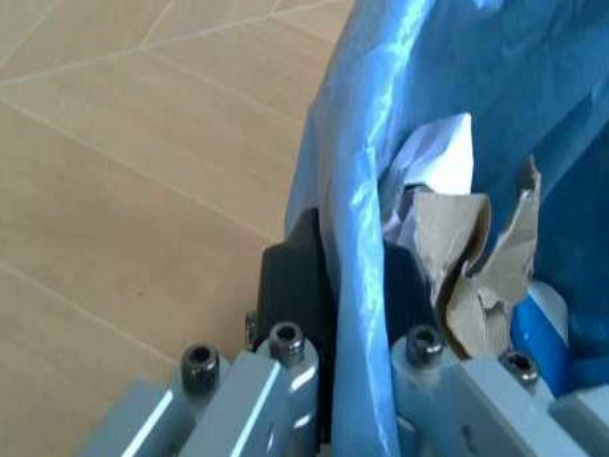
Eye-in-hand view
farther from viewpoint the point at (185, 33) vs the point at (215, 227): The point at (185, 33)
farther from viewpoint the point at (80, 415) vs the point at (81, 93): The point at (81, 93)
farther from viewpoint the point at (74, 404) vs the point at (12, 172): The point at (12, 172)
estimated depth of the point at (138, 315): 44.1 cm
